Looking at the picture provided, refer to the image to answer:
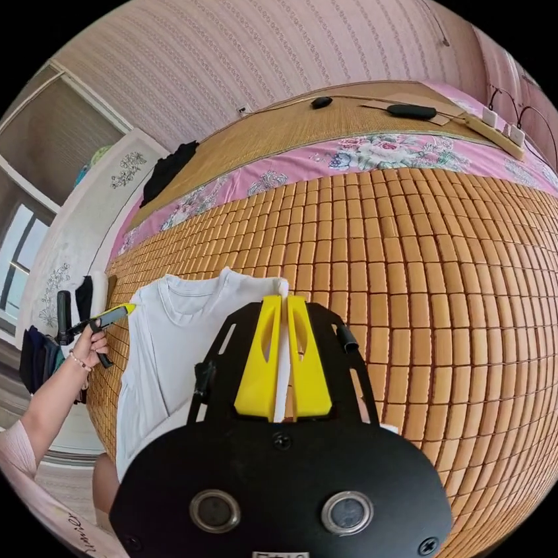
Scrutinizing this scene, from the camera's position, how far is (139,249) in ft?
2.116

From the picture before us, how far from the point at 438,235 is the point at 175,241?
0.607 meters

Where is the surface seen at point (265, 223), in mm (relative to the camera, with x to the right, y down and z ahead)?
(-25, -103, 339)

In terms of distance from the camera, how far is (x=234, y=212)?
406 mm

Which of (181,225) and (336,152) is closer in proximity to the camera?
(336,152)

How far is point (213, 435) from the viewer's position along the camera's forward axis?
40 mm

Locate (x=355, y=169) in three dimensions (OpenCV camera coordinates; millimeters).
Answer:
(145, -214, 309)

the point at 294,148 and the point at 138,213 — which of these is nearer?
the point at 294,148

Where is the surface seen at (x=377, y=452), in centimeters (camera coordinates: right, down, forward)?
(2.9, 4.9, 3.3)

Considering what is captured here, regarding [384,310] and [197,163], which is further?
[197,163]

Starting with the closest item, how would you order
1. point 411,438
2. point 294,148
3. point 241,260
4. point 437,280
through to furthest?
1. point 411,438
2. point 437,280
3. point 241,260
4. point 294,148

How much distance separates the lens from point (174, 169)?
98.3 cm

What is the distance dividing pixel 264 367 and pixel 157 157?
188.7 cm

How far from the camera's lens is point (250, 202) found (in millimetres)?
395

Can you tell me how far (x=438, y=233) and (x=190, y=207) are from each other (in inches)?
25.60

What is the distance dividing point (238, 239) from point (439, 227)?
337 mm

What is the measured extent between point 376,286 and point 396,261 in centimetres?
4.2

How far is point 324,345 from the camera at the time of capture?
0.078 metres

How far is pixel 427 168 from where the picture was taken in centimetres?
23.4

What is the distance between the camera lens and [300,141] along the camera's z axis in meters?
0.450

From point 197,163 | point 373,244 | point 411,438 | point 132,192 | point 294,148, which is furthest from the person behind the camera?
point 132,192

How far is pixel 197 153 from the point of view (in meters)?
0.980

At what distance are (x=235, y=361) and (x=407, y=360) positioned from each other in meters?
0.179
